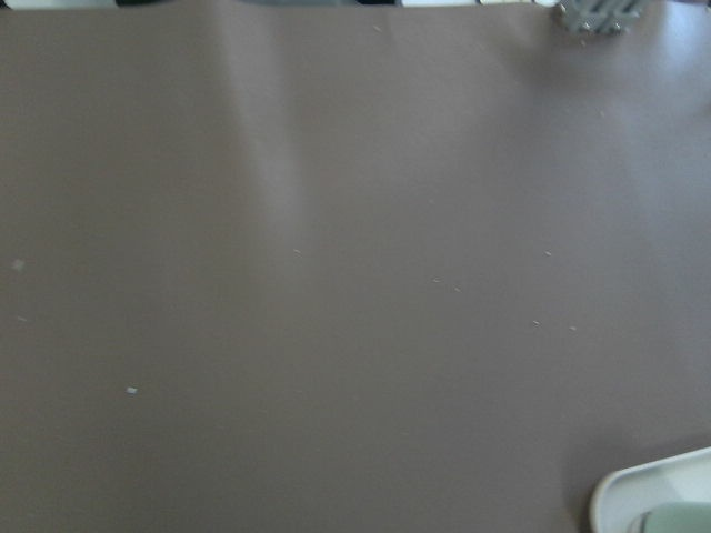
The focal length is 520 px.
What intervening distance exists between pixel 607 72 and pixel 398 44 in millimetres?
191

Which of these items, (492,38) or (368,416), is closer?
(368,416)

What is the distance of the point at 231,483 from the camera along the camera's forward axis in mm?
331

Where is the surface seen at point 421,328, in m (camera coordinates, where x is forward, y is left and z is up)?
(0.376, -0.048, -0.043)

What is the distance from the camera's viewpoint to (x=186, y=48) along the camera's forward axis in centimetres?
39.3

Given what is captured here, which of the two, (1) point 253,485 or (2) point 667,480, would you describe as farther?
(2) point 667,480

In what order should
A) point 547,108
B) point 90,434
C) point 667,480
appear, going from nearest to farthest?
point 90,434
point 667,480
point 547,108

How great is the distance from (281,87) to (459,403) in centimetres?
27.3

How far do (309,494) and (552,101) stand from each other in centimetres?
36.7

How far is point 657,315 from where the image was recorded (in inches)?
16.26

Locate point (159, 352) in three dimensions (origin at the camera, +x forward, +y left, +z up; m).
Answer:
(0.341, 0.130, -0.055)

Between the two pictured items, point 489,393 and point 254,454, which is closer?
point 254,454

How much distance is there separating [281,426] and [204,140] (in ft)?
0.695

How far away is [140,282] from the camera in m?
0.349

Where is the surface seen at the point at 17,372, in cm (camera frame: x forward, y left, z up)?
(32.4, 21.3, -6.5)

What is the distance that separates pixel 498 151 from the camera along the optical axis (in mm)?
421

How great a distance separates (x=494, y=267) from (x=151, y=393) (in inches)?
10.26

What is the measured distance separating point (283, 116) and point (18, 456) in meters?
0.288

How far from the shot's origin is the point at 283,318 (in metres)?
0.360

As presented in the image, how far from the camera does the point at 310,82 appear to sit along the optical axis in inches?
15.94

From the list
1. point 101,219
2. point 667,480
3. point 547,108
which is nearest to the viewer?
point 101,219

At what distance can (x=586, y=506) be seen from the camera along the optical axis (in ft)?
1.204

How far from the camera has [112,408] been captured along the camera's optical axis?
12.94 inches
